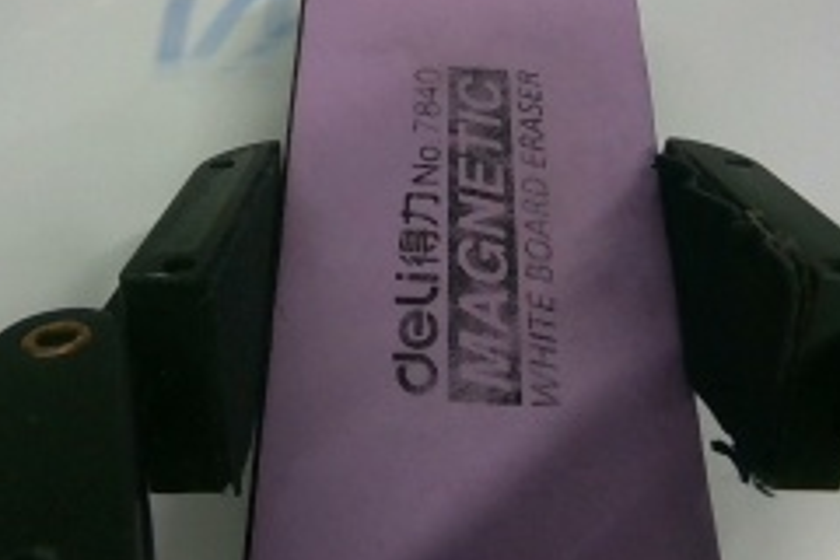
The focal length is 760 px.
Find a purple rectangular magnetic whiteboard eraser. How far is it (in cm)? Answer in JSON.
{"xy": [484, 449], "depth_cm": 7.7}
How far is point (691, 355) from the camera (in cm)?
8.4
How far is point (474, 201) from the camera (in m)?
0.089
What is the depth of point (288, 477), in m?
0.075
